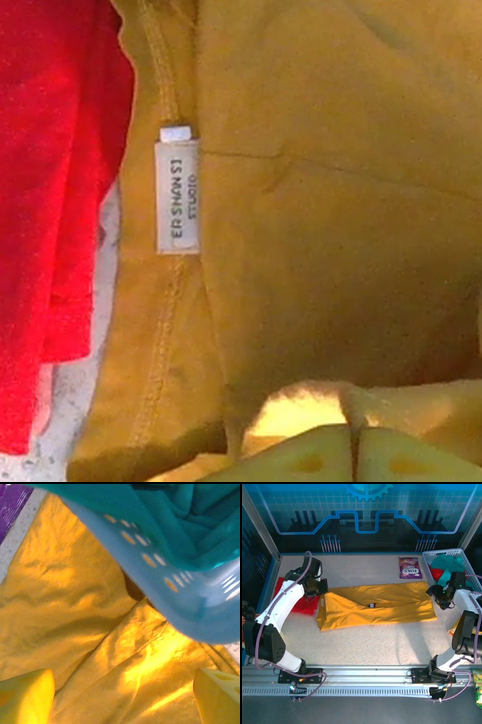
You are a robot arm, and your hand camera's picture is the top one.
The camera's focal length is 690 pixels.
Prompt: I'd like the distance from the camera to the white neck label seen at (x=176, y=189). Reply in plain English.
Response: The white neck label seen at (x=176, y=189) has a depth from the camera of 0.249 meters.

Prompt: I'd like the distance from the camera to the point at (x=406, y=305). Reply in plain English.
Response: The point at (x=406, y=305) has a depth from the camera of 0.254 meters.

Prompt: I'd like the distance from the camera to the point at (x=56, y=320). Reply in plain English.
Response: The point at (x=56, y=320) has a depth from the camera of 0.218 meters.

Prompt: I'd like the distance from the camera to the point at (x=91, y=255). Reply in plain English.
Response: The point at (x=91, y=255) has a depth from the camera of 0.219 meters.

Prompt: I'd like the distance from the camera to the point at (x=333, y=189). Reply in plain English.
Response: The point at (x=333, y=189) has a depth from the camera of 0.247 meters.

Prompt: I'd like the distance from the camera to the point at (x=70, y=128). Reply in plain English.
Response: The point at (x=70, y=128) has a depth from the camera of 0.207 meters.

